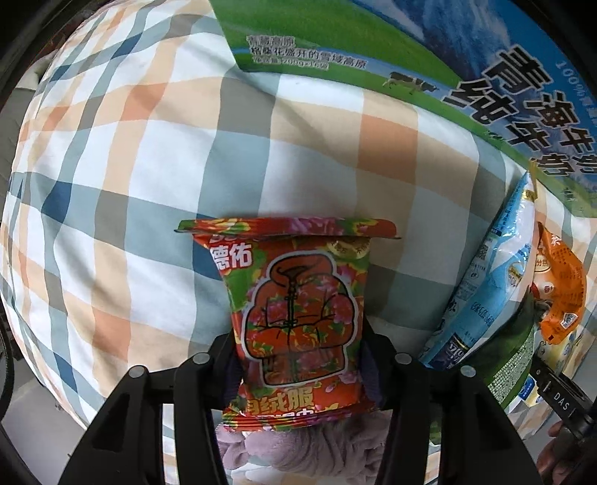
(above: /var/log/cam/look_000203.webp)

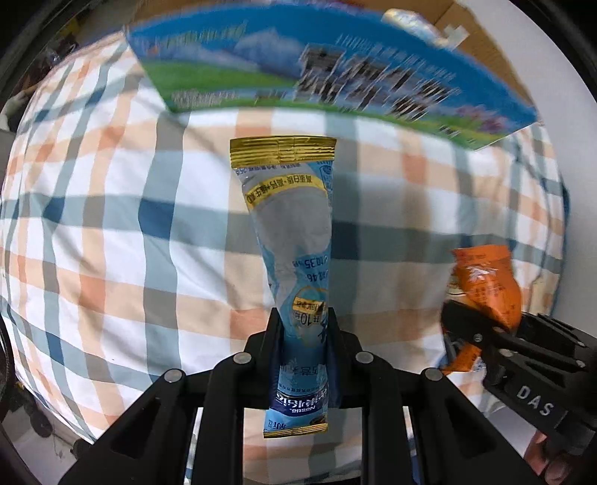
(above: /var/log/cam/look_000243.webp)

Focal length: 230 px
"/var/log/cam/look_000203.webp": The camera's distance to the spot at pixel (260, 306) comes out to 0.080 m.
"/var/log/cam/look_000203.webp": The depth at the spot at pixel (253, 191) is 0.108 m.
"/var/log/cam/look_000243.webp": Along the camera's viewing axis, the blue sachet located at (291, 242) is 0.082 m out.
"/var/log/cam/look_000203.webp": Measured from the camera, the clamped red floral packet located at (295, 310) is 0.082 m away.
